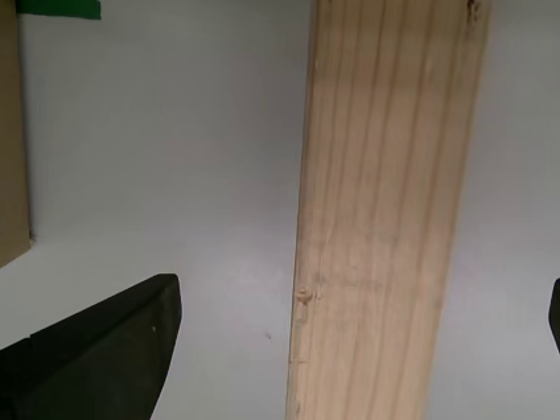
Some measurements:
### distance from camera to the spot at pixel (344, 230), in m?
I'd estimate 0.119 meters.

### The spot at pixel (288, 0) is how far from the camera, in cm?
The spot at pixel (288, 0) sits about 16.3 centimeters away.

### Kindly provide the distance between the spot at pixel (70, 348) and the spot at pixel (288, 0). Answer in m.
My estimate is 0.128 meters.

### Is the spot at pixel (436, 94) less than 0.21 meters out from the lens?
yes

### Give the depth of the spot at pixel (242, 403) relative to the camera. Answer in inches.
That's 8.7 inches.

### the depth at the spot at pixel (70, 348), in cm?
Approximately 7.4 centimeters.

